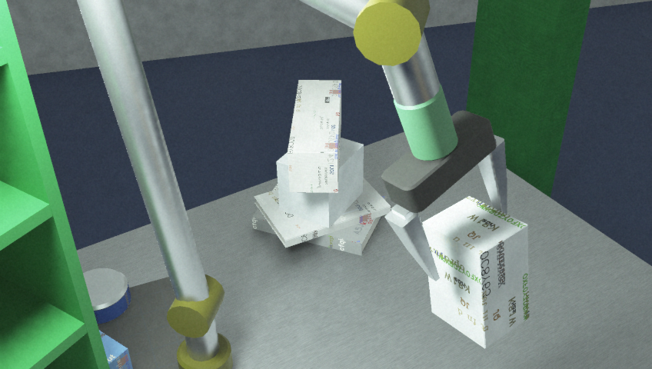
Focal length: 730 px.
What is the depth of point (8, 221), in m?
0.662
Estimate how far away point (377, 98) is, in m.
2.935
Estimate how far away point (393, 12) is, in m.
0.542
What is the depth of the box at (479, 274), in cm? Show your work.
True size ≈ 15.1 cm
Edge pixels: (472, 197), (487, 345)
Size in the image = √((487 - 472)² + (345 - 197)²) = 149 px
Depth = focal length · true size / size in the image = 730 · 15.1 / 149 = 74.0 cm
